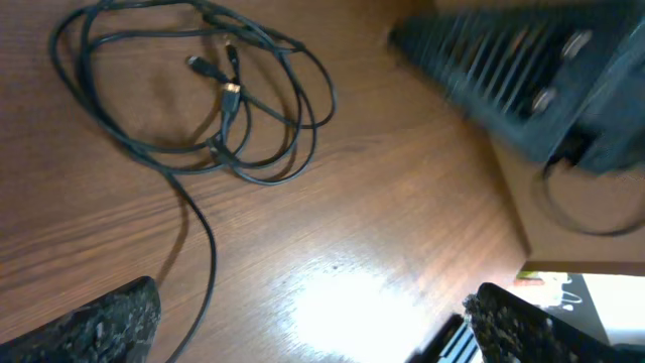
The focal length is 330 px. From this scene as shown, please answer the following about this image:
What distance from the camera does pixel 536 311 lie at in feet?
0.244

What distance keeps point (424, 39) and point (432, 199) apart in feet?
1.555

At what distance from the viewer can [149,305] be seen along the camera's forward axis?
0.089 m

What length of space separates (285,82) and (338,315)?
0.309 m

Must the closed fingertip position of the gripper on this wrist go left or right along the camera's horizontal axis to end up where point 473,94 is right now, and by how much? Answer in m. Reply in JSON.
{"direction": "right", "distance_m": 0.064}

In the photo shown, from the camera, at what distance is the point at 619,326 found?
7.092 ft

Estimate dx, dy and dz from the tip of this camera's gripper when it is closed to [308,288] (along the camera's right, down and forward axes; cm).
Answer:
(-1.6, 9.5, 29.8)

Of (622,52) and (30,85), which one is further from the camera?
(30,85)

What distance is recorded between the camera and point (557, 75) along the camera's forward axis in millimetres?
124

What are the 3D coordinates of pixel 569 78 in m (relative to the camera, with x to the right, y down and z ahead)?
(0.093, -0.039, 0.122)

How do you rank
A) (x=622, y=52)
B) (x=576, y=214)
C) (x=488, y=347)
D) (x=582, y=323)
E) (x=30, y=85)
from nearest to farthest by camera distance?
(x=488, y=347)
(x=622, y=52)
(x=30, y=85)
(x=576, y=214)
(x=582, y=323)

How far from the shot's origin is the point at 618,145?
0.448 feet

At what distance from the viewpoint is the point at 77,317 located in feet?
0.222

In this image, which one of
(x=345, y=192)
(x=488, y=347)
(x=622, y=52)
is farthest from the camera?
(x=345, y=192)

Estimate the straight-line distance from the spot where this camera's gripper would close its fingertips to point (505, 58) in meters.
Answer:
0.116

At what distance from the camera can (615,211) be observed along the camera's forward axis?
2.082 ft

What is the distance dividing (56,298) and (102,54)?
0.222 m

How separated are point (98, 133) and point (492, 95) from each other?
320 mm

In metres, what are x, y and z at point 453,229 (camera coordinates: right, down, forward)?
(0.238, 0.087, 0.599)

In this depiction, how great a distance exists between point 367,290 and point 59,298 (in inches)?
13.16

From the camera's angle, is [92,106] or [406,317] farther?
[406,317]

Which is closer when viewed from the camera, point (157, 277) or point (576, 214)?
point (157, 277)

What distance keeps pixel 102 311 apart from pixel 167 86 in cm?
32.4

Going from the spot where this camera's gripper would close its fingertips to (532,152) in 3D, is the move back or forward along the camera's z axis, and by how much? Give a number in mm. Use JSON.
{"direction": "forward", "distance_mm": 37}

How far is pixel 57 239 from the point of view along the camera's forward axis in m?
0.264

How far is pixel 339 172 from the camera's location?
1.509 feet

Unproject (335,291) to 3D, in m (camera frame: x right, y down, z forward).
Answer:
(0.015, 0.140, 0.416)
